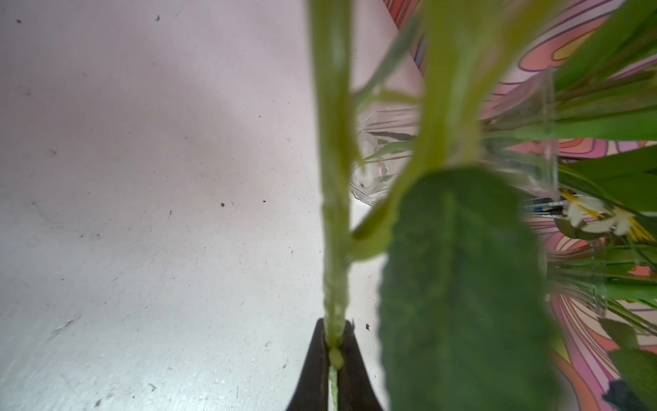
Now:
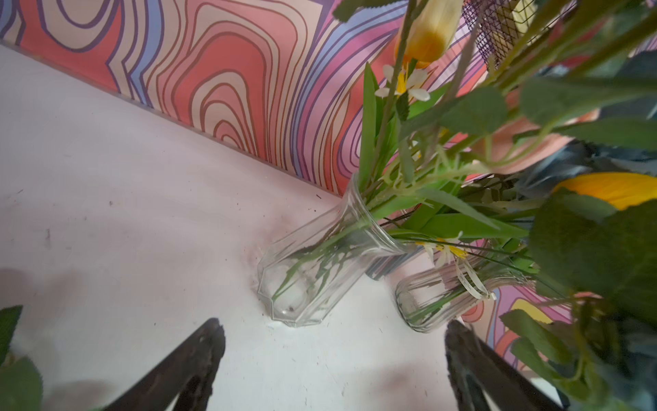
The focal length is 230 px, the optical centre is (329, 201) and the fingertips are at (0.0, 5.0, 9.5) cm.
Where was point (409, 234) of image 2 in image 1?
[574, 177]
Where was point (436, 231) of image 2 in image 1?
[618, 192]
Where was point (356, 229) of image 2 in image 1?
[509, 138]
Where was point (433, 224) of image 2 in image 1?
[623, 182]
